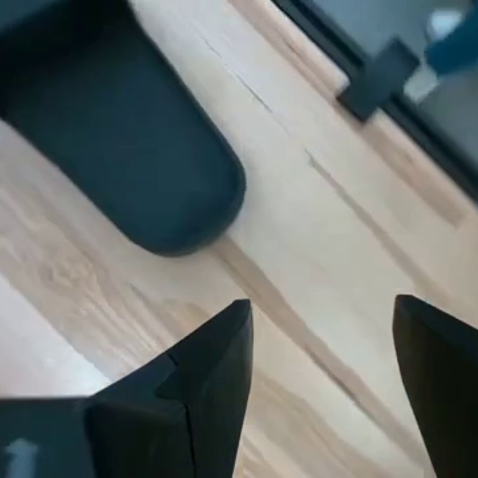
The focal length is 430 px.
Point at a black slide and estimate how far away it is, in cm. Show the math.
Pixel: (56, 60)
Edge pixels: (36, 146), (141, 29)
Span in pixels = sqrt((141 - 36)^2 + (146 - 29)^2) = 157 px
Physical span: about 8.6 cm
Depth = focal length * physical span / span in pixels = 430 * 8.6 / 157 = 23.6 cm
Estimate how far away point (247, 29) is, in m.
0.28
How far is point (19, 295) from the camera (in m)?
0.24
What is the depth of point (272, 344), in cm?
25.9
